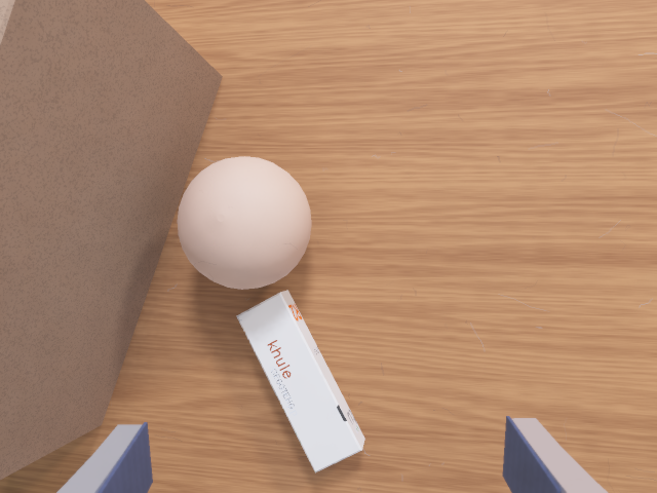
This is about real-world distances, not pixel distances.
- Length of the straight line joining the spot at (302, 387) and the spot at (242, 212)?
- 8.6 cm
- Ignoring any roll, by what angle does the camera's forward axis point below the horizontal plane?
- 81°
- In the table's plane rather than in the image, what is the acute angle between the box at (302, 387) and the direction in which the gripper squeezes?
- 63°
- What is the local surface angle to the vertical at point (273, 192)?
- 41°
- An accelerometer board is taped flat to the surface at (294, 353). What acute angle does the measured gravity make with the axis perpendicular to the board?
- 0°
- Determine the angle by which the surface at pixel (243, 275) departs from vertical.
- 36°
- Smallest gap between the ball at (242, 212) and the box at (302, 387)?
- 0.7 cm
